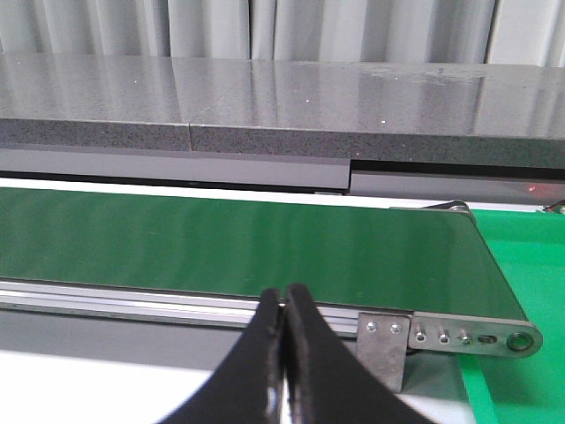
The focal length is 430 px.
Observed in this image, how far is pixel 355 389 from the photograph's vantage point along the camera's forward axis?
0.07 meters

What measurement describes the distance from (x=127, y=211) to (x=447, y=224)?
301 mm

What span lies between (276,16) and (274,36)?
0.168 ft

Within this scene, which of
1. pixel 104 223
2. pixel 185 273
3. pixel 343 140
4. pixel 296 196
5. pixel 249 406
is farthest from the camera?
pixel 296 196

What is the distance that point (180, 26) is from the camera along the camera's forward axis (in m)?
1.11

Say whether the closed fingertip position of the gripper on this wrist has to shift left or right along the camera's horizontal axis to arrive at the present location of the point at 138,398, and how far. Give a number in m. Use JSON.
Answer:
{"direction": "left", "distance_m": 0.105}

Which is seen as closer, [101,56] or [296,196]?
[296,196]

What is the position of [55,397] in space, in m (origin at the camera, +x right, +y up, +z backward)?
(-0.163, -0.142, -0.318)

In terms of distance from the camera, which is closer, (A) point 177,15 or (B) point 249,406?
(B) point 249,406

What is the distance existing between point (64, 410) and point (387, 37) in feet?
3.38

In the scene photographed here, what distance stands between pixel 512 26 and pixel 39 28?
1.17 meters

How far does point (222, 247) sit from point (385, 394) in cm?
30.3

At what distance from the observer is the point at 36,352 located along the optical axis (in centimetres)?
35.5

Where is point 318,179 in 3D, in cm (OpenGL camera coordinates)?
(5.6, 3.2, -62.9)

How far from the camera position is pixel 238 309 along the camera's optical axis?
30.7 cm

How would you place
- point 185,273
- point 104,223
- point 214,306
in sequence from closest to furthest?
point 214,306, point 185,273, point 104,223

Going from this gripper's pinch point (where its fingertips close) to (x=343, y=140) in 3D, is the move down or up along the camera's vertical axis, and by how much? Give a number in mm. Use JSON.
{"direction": "up", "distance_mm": 113}

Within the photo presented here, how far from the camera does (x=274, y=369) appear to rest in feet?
0.25

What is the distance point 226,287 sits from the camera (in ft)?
1.04

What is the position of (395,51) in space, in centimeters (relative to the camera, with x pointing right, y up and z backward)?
(28.5, 37.0, -108.0)

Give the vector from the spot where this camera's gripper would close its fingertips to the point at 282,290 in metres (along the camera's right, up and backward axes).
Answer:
(-0.001, -0.032, -0.196)

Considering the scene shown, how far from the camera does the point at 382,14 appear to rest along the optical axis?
1052 mm

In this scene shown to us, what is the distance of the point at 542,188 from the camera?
1.935 ft

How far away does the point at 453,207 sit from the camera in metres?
0.43

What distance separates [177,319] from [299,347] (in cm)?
25.9

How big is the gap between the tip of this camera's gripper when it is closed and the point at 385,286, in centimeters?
21.7

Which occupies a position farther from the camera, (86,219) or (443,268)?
(86,219)
